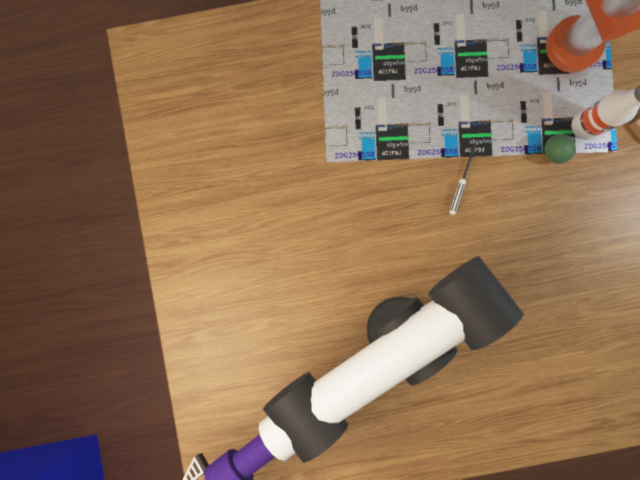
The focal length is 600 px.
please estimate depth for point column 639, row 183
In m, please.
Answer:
1.197
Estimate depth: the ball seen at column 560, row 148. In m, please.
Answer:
1.146
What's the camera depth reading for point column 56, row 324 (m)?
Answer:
1.953
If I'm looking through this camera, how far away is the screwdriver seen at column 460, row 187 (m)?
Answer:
1.186
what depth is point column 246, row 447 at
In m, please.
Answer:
1.012
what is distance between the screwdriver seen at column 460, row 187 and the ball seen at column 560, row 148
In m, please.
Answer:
0.198
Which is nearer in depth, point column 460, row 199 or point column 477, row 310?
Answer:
point column 477, row 310
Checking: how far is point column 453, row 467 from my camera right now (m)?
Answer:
1.171
